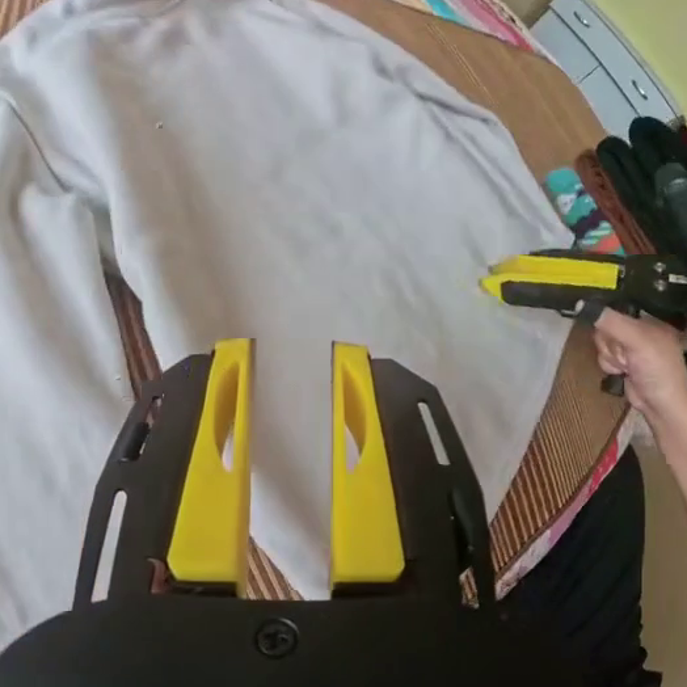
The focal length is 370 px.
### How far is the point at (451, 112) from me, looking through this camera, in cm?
roughly 48.2 cm

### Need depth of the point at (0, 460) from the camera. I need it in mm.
roughly 160 mm

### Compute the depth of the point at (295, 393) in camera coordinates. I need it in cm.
roughly 26.6 cm

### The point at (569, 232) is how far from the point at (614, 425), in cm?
roughly 30.5 cm

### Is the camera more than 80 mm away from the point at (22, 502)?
yes

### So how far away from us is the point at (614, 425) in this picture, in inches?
roughly 18.9 in

